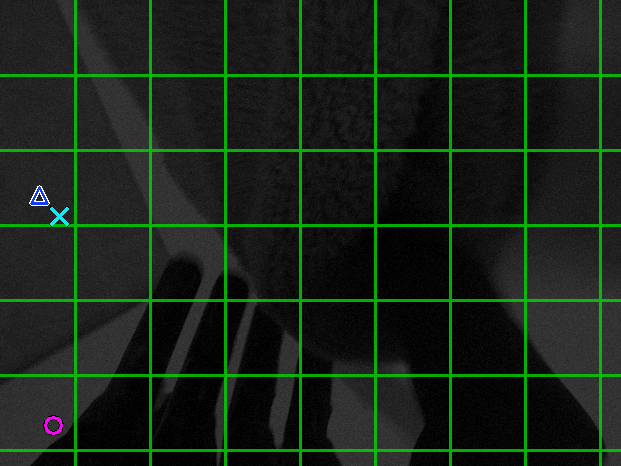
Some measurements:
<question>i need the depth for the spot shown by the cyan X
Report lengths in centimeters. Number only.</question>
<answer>64.9</answer>
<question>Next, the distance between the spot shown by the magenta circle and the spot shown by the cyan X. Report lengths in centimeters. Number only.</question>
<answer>34.9</answer>
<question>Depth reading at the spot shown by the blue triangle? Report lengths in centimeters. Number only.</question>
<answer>61.3</answer>
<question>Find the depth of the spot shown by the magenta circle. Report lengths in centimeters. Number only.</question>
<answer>63.0</answer>
